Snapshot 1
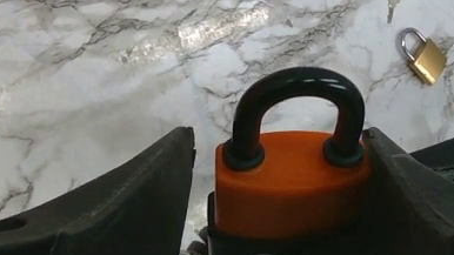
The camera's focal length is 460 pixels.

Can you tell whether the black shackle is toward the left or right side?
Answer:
right
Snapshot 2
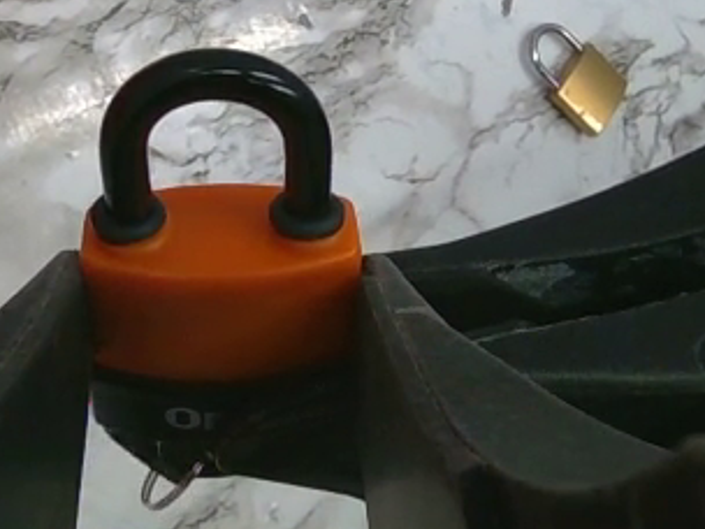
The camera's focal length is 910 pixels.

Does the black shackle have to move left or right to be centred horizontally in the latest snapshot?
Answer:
right
